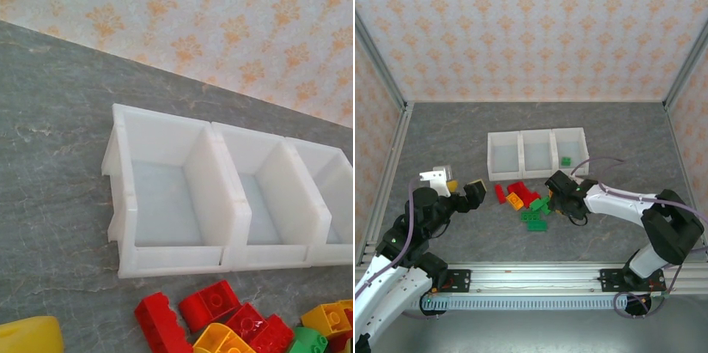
If I'm looking through this camera, how far away is the red brick at (x=162, y=330)? [cm]
29.0 centimetres
Is the red brick at (x=162, y=330) rightward of where the gripper currently is? (yes/no)
no
